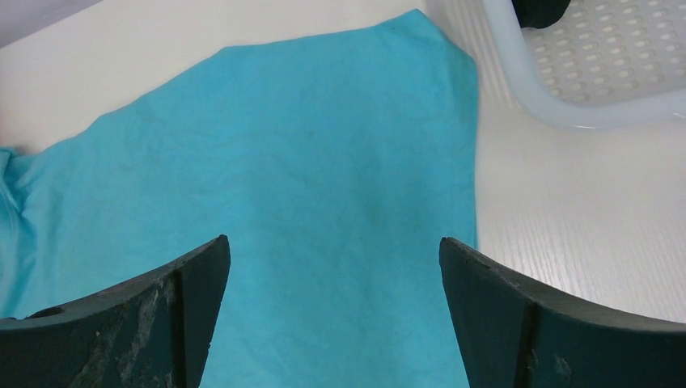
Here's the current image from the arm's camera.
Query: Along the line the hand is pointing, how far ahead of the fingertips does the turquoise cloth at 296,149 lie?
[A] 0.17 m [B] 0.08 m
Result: [A] 0.17 m
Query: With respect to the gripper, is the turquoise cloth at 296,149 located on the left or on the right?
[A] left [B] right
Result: [A] left
